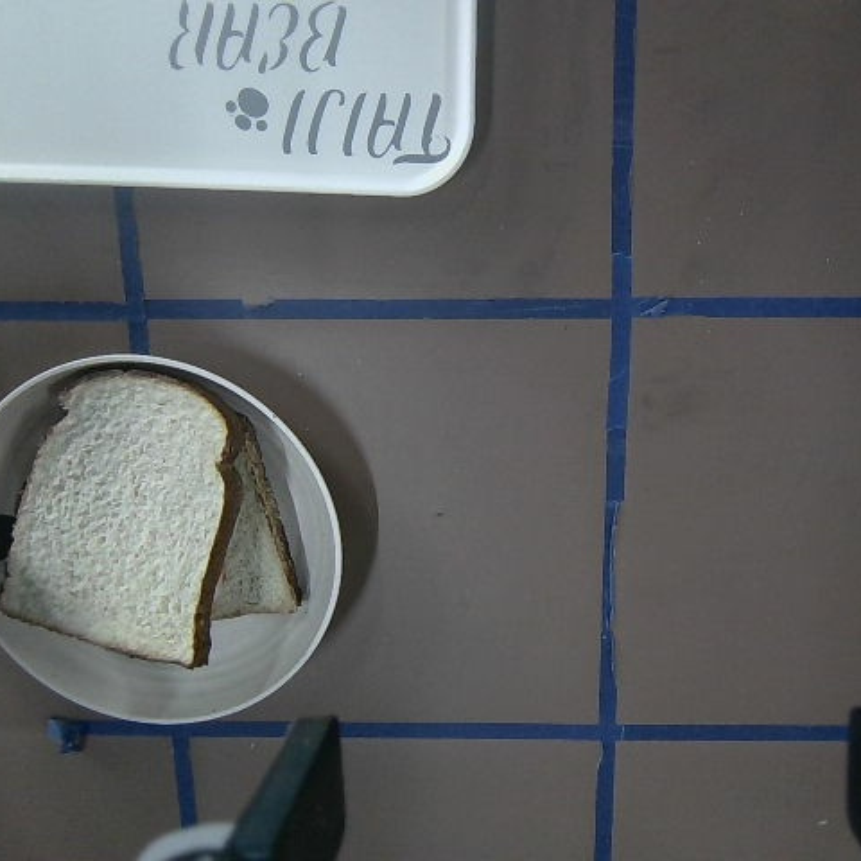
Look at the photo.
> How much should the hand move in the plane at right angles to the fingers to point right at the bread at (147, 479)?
left by 19.6 centimetres, up by 0.7 centimetres
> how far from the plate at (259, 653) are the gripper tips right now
33.7 centimetres
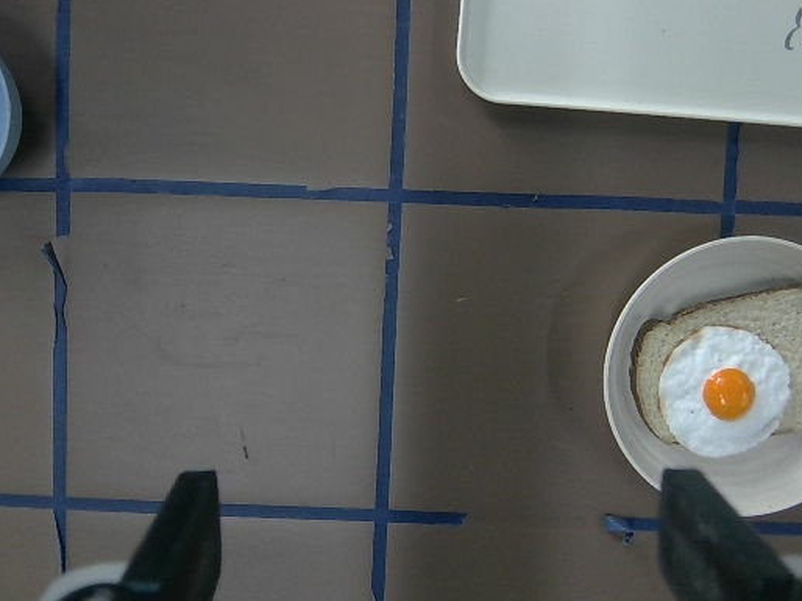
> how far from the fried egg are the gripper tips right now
40.9 centimetres
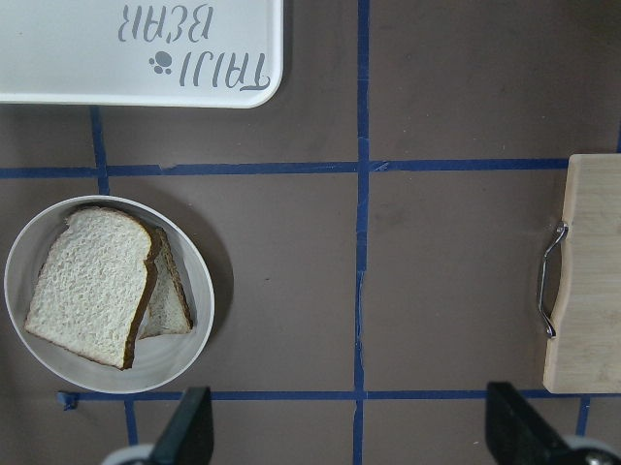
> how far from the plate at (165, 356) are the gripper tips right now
34.2 centimetres
